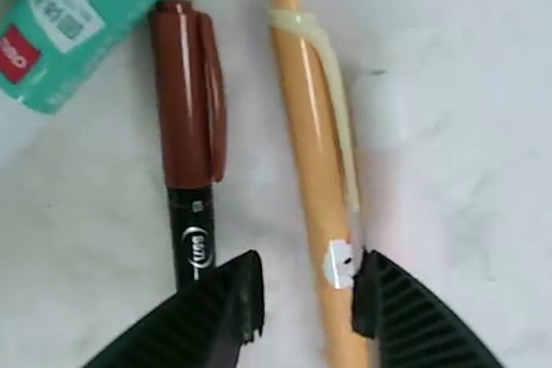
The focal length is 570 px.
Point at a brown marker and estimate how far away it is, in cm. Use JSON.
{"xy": [189, 101], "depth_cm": 13.1}
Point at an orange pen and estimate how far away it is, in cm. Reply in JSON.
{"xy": [318, 139], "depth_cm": 14.0}
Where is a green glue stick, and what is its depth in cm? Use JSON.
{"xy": [78, 13], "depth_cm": 11.5}
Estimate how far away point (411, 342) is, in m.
0.10
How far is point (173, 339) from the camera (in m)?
0.10
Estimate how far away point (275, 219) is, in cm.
15.2
